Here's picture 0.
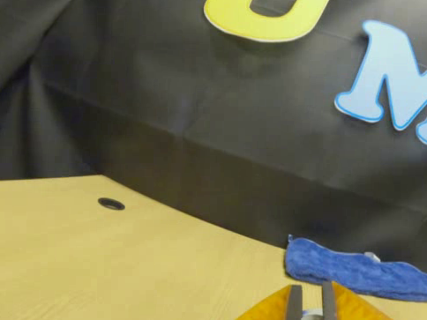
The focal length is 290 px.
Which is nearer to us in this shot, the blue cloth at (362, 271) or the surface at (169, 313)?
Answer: the surface at (169, 313)
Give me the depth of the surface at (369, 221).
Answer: approx. 0.573 metres
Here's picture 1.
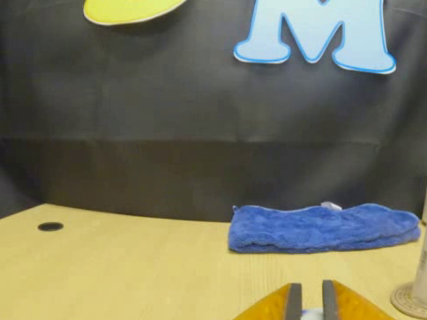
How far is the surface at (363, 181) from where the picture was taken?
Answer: approx. 0.563 metres
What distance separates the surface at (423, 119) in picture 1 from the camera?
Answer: approx. 0.534 metres
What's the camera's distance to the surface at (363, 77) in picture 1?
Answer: approx. 0.554 metres
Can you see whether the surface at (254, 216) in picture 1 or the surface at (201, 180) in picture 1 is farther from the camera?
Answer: the surface at (201, 180) in picture 1
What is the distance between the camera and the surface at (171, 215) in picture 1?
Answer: approx. 0.629 metres
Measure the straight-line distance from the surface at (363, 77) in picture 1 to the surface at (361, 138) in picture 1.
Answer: approx. 0.163 metres
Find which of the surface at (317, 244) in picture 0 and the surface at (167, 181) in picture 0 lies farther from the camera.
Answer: the surface at (167, 181) in picture 0
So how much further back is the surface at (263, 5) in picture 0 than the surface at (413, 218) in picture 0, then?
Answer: approx. 0.153 metres
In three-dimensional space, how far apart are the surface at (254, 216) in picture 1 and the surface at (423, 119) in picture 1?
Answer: approx. 0.483 metres
